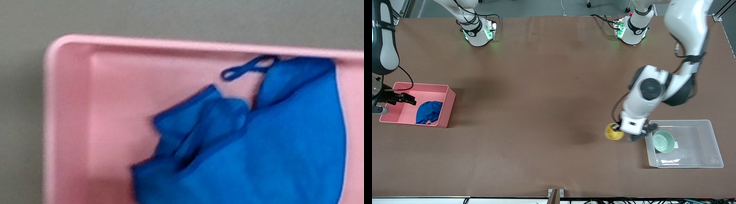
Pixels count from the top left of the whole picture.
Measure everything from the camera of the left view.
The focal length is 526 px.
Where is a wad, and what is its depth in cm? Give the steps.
Location: (251, 162)
Opposite edges: (134, 166), (345, 148)
Size in pixels = √((345 - 134)² + (166 - 148)²) = 212 px
Actual size ≈ 16.1 cm
Depth = focal length × actual size / size in pixels = 526 × 16.1 / 212 = 39.9 cm
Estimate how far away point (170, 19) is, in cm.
39.4
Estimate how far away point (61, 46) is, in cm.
29.8
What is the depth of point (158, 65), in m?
0.397
